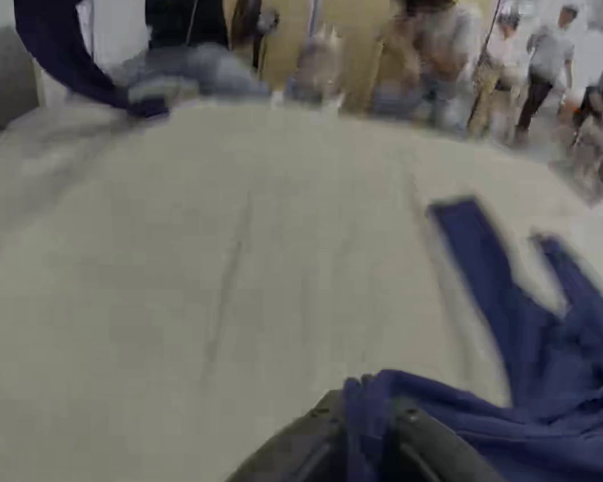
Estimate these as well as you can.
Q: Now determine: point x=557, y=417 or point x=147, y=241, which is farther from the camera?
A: I'd go with point x=147, y=241.
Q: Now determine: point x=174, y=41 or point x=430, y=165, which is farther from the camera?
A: I'd go with point x=174, y=41.
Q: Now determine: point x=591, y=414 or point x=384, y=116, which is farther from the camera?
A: I'd go with point x=384, y=116.
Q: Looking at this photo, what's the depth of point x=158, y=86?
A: I'd say 1127 millimetres.
